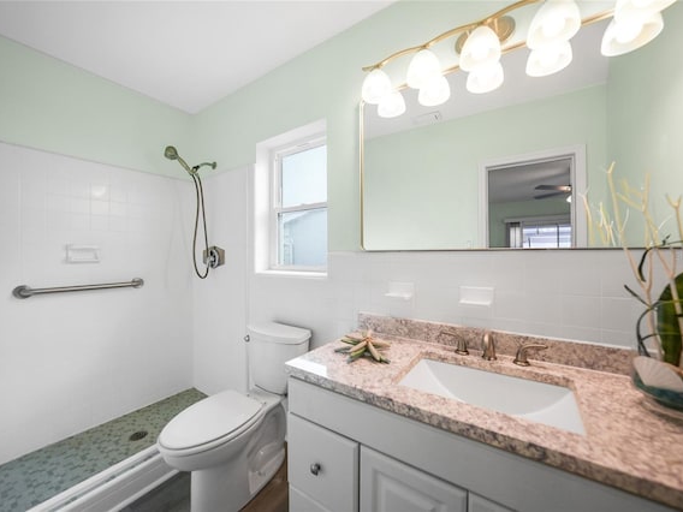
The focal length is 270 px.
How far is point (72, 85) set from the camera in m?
1.61

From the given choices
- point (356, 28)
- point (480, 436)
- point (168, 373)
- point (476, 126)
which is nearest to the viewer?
point (480, 436)

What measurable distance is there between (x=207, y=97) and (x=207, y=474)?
7.72 ft

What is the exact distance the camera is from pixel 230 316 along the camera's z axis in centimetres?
193

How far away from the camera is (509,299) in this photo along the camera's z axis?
39.6 inches

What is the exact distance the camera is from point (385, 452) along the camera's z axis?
72 centimetres

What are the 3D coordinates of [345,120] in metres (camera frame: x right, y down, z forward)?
(0.01, -0.70, 1.38)

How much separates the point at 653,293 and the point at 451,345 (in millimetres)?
609

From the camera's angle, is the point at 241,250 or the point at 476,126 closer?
the point at 476,126

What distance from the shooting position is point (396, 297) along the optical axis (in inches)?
47.4

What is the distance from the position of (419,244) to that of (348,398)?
2.24 ft

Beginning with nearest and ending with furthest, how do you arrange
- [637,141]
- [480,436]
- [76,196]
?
[480,436]
[637,141]
[76,196]

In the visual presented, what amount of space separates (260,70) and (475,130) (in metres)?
1.41

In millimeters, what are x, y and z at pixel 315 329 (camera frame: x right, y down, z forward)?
(-152, 413, 1488)

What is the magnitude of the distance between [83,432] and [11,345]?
2.24ft

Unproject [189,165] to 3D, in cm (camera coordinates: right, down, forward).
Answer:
(-130, -77, 222)

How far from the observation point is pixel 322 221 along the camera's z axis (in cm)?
169

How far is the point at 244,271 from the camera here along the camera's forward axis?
6.04ft

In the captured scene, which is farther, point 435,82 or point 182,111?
point 182,111

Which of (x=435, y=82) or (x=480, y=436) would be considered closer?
(x=480, y=436)

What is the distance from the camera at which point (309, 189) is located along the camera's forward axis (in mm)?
1769

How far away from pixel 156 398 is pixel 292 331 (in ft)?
4.66

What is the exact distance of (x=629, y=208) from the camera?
2.81ft
